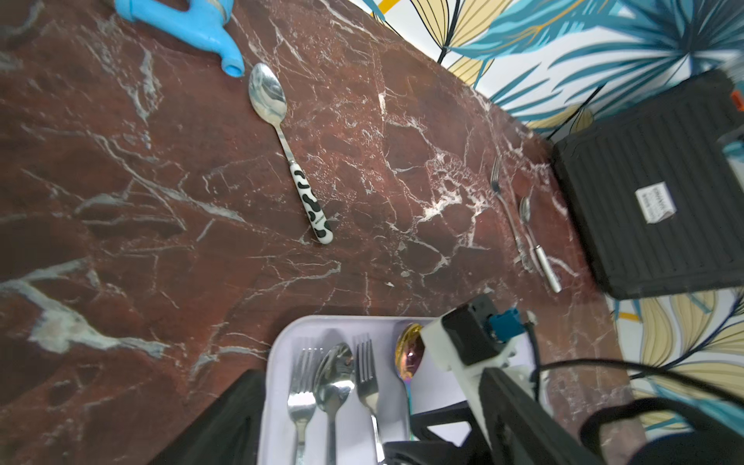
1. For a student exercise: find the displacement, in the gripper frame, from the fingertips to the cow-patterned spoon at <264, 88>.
left by 10.5 centimetres; up by 9.0 centimetres; forward by 22.7 centimetres
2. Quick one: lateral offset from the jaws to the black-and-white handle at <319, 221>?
left by 5.1 centimetres
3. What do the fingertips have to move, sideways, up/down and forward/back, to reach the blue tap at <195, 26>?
left by 15.9 centimetres; up by 13.6 centimetres; forward by 22.5 centimetres
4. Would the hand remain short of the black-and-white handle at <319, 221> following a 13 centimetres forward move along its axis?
yes
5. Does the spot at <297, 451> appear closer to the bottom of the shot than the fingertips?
yes
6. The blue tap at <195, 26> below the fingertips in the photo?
no
